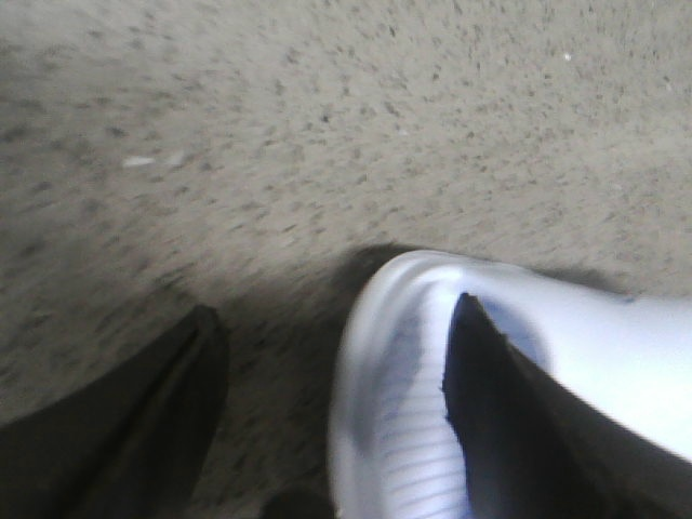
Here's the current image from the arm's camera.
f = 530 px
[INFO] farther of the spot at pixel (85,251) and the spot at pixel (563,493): spot at pixel (85,251)
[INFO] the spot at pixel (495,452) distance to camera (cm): 10
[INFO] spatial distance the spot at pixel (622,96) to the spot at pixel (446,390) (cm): 17
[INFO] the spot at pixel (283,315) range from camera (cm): 14
